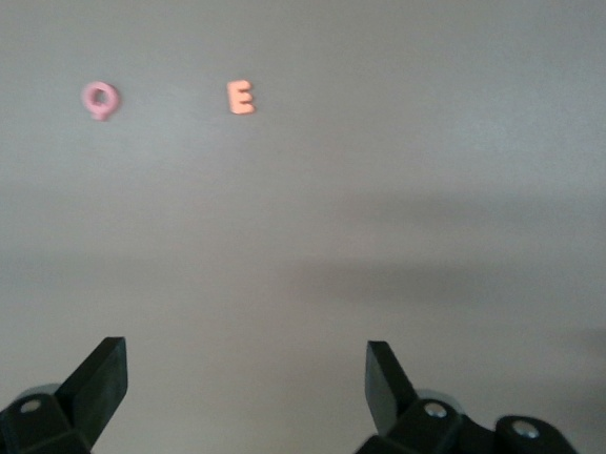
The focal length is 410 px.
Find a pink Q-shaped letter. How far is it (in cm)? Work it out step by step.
Location: (99, 96)
Edge pixels: (90, 84), (111, 113)
Size in pixels = √((111 - 90)² + (113 - 84)²) = 36 px
Physical size ≈ 3.5 cm
Distance from the camera = focal length × physical size / size in pixels = 410 × 3.5 / 36 = 39.9 cm
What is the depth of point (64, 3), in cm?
40.2
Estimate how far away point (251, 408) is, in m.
0.444
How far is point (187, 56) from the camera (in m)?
0.403
